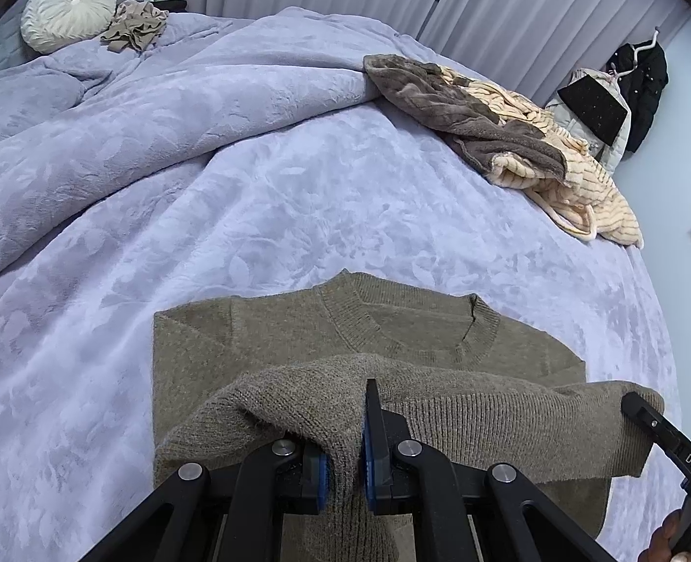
Input: Guess how far the spot at pixel column 307, row 477 is from the lens.
Output: about 0.067 metres
Input: Which is farther out, the spot at pixel column 142, row 180 or the spot at pixel column 364, row 71?
Output: the spot at pixel column 364, row 71
Input: From where the camera stands, is the spot at pixel column 434, row 414 or the spot at pixel column 162, row 287 closer?
Output: the spot at pixel column 434, row 414
Input: What's the depth of the spot at pixel column 161, row 469 in this frame?
Output: about 0.089 metres
Input: Can you tell how far the spot at pixel column 243, row 177 is from the camera?
Output: about 0.299 metres
